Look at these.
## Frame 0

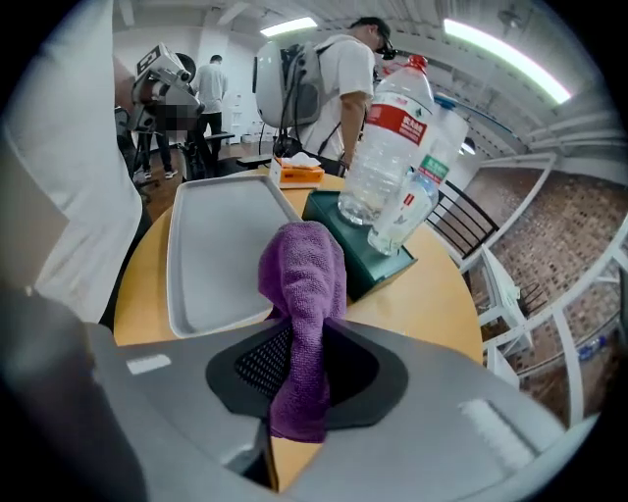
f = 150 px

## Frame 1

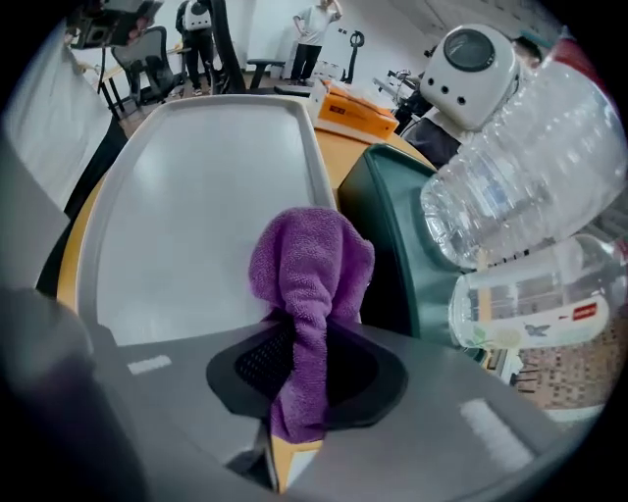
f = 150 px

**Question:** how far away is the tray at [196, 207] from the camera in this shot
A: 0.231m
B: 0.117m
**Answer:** B: 0.117m

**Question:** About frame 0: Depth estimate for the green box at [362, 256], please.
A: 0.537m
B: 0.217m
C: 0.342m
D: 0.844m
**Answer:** B: 0.217m

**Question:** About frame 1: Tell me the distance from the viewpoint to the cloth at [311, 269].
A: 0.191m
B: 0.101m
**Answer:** B: 0.101m

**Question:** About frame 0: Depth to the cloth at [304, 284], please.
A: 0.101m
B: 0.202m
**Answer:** A: 0.101m

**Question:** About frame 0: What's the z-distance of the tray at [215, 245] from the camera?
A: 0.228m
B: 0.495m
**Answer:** A: 0.228m

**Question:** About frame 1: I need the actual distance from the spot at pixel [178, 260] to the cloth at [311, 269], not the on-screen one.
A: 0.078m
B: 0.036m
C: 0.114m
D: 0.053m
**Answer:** C: 0.114m

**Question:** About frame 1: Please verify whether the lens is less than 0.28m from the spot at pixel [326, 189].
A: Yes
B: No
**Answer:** A: Yes

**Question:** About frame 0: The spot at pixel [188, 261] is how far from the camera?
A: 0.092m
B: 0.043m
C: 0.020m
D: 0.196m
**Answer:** D: 0.196m

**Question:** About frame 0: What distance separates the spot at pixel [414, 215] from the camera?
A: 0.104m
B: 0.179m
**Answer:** B: 0.179m

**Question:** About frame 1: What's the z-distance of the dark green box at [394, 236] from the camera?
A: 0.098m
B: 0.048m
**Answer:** A: 0.098m

